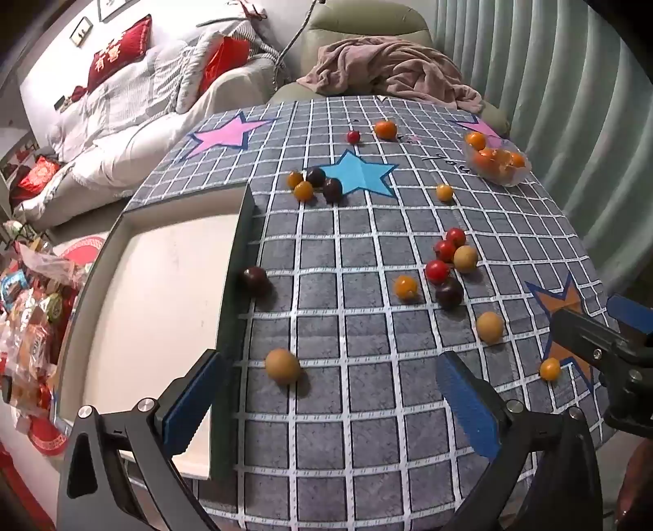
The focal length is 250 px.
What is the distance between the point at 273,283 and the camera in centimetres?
22.5

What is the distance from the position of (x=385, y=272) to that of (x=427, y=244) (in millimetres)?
61

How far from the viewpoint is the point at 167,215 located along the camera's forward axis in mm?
277

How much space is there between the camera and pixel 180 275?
23.2cm

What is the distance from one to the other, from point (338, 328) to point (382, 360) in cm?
4.3

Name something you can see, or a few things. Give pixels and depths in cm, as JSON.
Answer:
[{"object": "dark-rimmed tray", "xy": [163, 311], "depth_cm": 20.9}]

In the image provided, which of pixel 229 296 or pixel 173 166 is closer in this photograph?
pixel 229 296

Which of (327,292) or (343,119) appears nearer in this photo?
(327,292)

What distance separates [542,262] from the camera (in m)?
0.228

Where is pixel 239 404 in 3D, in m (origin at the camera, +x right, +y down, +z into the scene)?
(-0.069, 0.095, 0.166)

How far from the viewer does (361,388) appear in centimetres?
17.2

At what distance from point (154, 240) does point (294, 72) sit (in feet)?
4.738

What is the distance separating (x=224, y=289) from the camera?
183 mm

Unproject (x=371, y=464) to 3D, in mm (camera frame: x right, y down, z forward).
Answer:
(29, 129, 139)

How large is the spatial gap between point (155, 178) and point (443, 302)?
502 millimetres

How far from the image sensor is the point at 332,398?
0.169m

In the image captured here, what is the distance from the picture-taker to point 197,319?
0.205 meters
